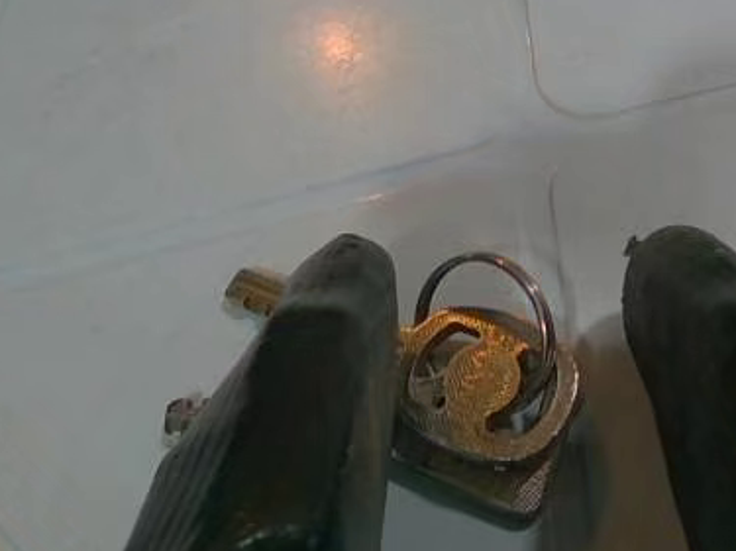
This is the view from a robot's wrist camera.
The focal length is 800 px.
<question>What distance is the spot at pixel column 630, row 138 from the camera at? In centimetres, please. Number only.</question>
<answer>12.7</answer>
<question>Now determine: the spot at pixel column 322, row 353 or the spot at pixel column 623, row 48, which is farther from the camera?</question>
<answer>spot at pixel column 623, row 48</answer>
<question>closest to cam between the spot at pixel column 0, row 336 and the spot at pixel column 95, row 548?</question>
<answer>spot at pixel column 95, row 548</answer>
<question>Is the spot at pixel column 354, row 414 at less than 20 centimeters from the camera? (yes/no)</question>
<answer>Yes.</answer>
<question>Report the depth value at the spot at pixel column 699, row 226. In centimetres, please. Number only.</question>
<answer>11.6</answer>
